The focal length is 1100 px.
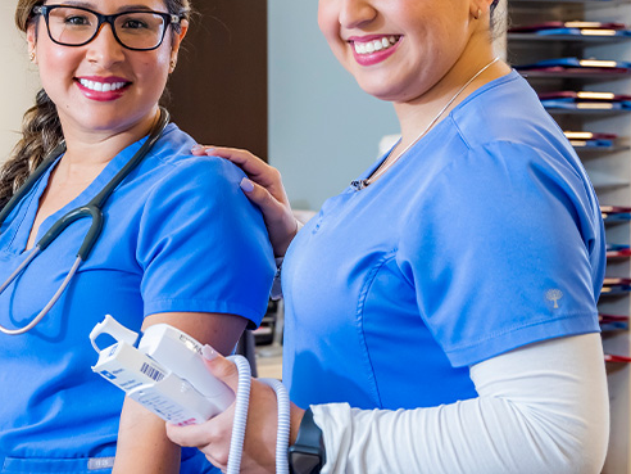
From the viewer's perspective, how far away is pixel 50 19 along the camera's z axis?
4.25 ft

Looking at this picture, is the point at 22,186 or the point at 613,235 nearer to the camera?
the point at 22,186

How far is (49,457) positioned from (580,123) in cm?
250

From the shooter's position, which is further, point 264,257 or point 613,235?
point 613,235

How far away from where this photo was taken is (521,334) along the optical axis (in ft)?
2.67

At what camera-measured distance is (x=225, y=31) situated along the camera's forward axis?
5.90 meters

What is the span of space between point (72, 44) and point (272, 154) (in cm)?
247

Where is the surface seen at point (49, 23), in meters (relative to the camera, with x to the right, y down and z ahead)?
(-0.32, -0.25, 1.30)

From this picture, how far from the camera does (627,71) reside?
318 cm

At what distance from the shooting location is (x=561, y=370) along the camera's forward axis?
0.82m

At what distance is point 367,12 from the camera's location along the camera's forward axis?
0.96 m

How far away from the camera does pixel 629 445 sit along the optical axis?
3294 millimetres

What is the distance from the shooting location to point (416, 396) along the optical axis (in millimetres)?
926

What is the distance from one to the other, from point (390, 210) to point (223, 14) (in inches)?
198

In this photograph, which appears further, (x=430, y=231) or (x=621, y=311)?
(x=621, y=311)

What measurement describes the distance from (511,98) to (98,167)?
0.59 m

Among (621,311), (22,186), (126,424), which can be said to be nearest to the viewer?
(126,424)

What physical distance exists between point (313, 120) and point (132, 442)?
2491 millimetres

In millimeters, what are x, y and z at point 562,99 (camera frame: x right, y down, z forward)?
(685, -382, 3104)

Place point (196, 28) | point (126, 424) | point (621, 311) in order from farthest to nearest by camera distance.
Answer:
point (196, 28) > point (621, 311) > point (126, 424)

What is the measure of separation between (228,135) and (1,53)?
129 cm

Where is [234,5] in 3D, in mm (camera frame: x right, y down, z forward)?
(-437, -1240, 5876)

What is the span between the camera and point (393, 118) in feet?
10.7
